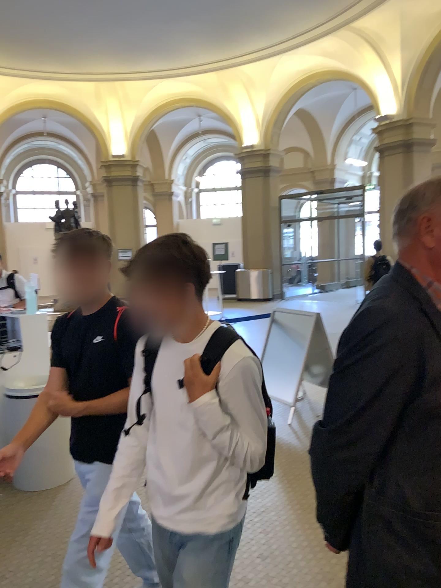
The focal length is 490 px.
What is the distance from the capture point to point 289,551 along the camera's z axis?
260cm

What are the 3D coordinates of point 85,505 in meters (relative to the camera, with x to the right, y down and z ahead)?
(-0.54, 0.85, 1.95)

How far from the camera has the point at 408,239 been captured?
3.71 ft

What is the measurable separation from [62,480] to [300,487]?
168 cm

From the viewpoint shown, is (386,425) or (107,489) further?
(107,489)

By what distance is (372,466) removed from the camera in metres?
1.07

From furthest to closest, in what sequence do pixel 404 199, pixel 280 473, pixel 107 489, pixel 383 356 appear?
1. pixel 280 473
2. pixel 107 489
3. pixel 404 199
4. pixel 383 356

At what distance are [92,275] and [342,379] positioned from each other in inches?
43.1

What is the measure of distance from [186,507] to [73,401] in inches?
24.5

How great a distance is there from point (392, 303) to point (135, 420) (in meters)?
0.95

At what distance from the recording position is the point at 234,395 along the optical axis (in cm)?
134

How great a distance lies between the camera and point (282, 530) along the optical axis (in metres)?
2.78

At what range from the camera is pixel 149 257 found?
133 centimetres

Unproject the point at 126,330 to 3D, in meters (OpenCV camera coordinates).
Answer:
(-0.35, 0.14, 1.81)

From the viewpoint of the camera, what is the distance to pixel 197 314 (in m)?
1.45

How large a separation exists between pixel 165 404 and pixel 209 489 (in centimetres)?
27

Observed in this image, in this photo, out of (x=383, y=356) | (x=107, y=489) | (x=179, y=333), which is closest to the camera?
(x=383, y=356)

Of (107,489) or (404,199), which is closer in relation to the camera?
(404,199)

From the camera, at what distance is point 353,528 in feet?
3.70

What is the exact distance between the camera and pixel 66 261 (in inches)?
70.4

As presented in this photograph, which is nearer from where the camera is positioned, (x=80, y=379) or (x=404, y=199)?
(x=404, y=199)

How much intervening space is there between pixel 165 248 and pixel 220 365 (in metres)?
0.36

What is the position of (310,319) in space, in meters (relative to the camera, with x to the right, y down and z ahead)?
(0.86, 0.26, 4.75)
